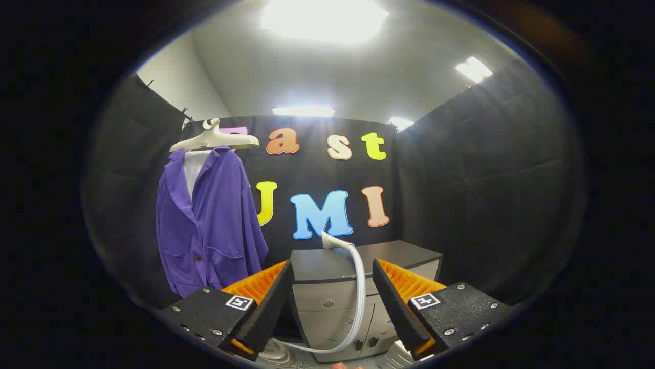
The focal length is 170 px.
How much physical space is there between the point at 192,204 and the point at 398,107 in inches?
142.16

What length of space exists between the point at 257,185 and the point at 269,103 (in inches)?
107.00

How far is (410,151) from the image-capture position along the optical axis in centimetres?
116.6

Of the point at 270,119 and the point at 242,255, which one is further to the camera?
the point at 270,119

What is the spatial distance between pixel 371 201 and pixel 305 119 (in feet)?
2.892

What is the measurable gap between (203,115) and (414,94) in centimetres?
355.5

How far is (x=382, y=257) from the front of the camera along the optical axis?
0.527 metres

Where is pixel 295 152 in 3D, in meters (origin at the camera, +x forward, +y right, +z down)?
(1.095, -0.255, -0.301)

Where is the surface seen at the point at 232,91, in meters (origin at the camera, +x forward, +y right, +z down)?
(2.080, -1.807, -2.052)

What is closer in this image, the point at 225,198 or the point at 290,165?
the point at 225,198

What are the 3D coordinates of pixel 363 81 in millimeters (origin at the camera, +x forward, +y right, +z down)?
(2161, 491, -2052)

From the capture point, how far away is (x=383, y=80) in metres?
2.074

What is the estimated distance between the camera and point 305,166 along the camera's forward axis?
1.080 metres

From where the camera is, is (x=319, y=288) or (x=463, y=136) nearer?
(x=319, y=288)

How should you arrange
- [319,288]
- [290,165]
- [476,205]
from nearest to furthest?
[319,288] < [476,205] < [290,165]

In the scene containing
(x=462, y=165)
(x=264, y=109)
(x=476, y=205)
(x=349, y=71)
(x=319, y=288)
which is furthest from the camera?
(x=264, y=109)

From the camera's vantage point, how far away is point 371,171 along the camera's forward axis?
3.910ft

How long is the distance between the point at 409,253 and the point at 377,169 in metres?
0.823

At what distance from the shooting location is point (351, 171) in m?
1.152

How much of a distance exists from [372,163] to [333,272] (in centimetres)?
98.2

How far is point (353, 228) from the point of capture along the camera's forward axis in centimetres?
102.1

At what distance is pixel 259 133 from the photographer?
1.057m

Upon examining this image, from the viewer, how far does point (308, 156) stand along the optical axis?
3.640 feet
